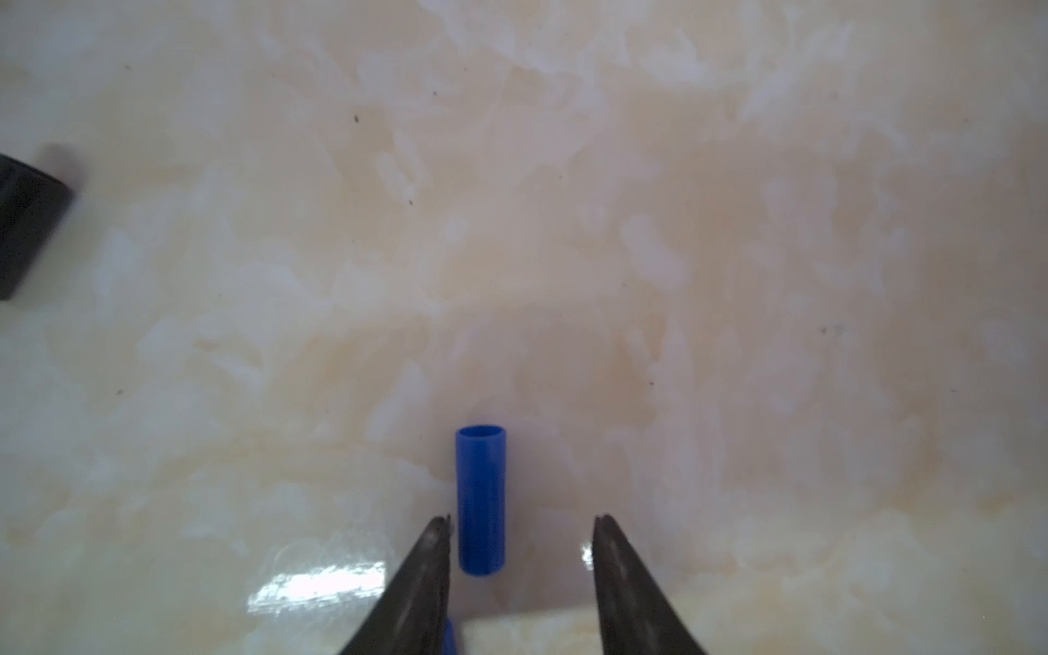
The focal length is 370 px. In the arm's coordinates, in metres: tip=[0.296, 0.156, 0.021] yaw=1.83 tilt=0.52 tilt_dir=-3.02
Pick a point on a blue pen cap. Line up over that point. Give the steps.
Blue pen cap: pixel (478, 440)
Going straight down, the gripper lands at: (513, 514)
Offset right in the image ≈ -0.009 m
Offset up in the image ≈ 0.023 m
Image right, in the arm's axes = (cos(yaw), sin(yaw)) = (cos(1.83), sin(1.83)) = (-0.256, 0.967)
Image up, in the arm's axes = (-sin(yaw), cos(yaw)) = (-0.967, -0.256)
Move = offset right · image right + offset up · image up = -0.009 · (-0.256, 0.967) + 0.023 · (-0.967, -0.256) = (-0.020, -0.015) m
Goal = tip + move = (0.296, 0.156) + (-0.020, -0.015) = (0.276, 0.141) m
Distance to move = √((-0.020)² + (-0.015)²) = 0.025 m
Already lined up (within 0.02 m)? 0.025 ≥ 0.02, so no
